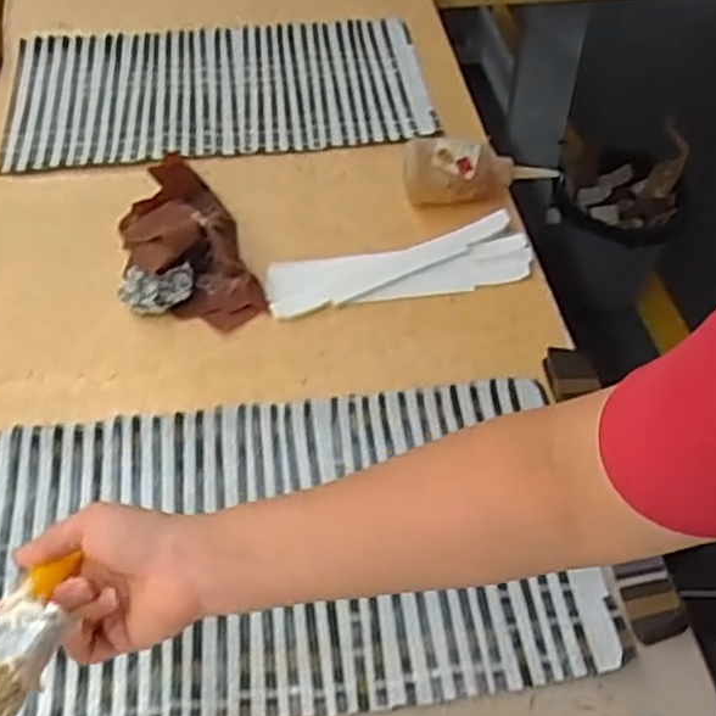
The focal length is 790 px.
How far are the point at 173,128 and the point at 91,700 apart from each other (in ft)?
2.086

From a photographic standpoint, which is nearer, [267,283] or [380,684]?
[380,684]

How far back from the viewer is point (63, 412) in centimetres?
69.2

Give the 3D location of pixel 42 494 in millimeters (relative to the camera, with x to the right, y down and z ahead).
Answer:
(-251, 109, 643)

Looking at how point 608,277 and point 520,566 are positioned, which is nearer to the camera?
point 520,566

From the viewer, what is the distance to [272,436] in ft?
2.206

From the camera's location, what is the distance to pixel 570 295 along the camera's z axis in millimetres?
1588

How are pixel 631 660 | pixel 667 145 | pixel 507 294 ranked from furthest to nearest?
pixel 667 145 > pixel 507 294 > pixel 631 660

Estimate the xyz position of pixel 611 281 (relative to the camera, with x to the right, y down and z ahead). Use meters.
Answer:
(0.509, -0.153, 1.569)

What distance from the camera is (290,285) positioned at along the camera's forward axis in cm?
76.7

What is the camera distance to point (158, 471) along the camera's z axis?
655mm

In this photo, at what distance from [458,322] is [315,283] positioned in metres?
0.142

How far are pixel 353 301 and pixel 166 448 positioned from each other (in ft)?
0.734

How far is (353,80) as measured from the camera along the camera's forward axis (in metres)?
0.982

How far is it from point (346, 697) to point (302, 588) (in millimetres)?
175

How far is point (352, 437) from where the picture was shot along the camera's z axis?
2.188ft

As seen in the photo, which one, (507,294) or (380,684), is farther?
(507,294)

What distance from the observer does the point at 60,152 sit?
917mm

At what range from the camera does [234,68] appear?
3.335 feet

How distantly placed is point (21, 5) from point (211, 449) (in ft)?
3.006

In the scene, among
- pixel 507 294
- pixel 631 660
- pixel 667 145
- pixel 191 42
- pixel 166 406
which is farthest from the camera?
pixel 667 145

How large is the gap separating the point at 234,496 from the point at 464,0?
845 mm

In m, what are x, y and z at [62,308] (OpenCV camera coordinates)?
(-0.280, -0.046, 0.774)
